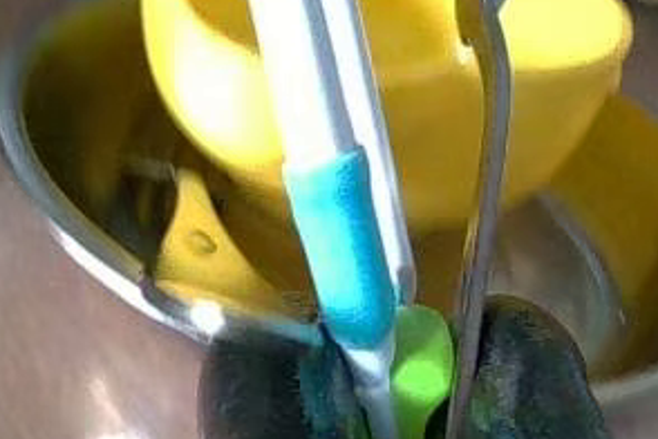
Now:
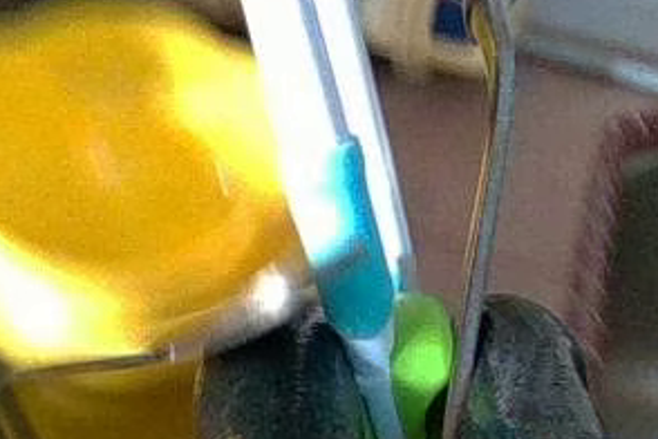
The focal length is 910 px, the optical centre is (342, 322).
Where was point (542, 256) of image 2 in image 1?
out of view
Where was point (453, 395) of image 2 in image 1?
on the gripper
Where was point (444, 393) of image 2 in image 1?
on the gripper
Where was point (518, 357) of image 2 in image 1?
on the gripper
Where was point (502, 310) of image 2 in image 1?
on the gripper
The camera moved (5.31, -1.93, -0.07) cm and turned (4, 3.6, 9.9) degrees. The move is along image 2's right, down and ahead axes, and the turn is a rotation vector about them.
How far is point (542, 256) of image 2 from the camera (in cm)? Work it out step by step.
In image 1: out of view, so can't triangulate
Estimated depth ≈ 30.3 cm
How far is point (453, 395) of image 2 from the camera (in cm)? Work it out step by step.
In image 1: it moves with the camera, so can't triangulate
Estimated depth ≈ 8.3 cm
